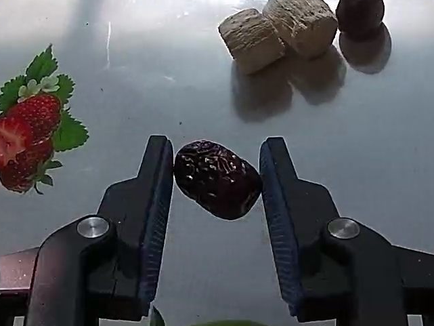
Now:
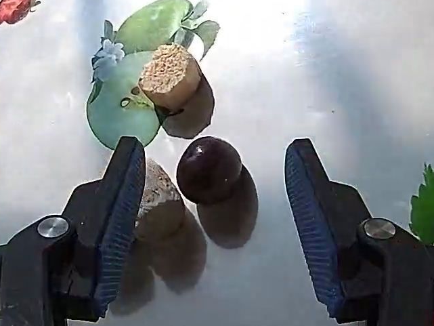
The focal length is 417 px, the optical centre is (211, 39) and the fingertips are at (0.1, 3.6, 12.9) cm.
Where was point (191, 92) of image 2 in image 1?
out of view
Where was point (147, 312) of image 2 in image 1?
[283, 119]
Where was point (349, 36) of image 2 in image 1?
out of view
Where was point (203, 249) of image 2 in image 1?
[342, 73]
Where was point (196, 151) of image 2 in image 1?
out of view
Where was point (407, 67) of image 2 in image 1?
out of view
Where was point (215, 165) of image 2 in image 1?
[372, 2]
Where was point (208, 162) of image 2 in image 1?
out of view
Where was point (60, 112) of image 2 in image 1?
out of view
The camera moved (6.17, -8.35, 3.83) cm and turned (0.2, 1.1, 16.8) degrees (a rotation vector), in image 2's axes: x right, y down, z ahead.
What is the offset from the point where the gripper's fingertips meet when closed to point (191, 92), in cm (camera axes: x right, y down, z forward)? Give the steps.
Same point in image 1: out of view, so can't triangulate
Depth ≈ 18.5 cm
Right of the camera = (x - centre x) · depth / focal length = (191 - 211) · 18.5 / 417 = -0.9 cm
Down from the camera = (y - centre y) · depth / focal length = (92 - 39) · 18.5 / 417 = 2.4 cm
Offset = (right, down, depth) - fingertips = (-0.9, 2.4, 18.5) - (0.1, 3.6, 12.9) = (-1.0, -1.2, 5.6) cm
Between the fingers? no
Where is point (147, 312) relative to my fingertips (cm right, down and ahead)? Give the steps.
Same point in image 1: (283, 119)
Lens distortion: too large to triangulate
Depth ≈ 14.0 cm
Right of the camera ≈ -2.6 cm
Down from the camera ≈ 10.9 cm
Offset = (right, down, depth) - fingertips = (-2.6, 10.9, 14.0) - (0.1, 3.6, 12.9) = (-2.7, 7.3, 1.1) cm
Between the fingers? no
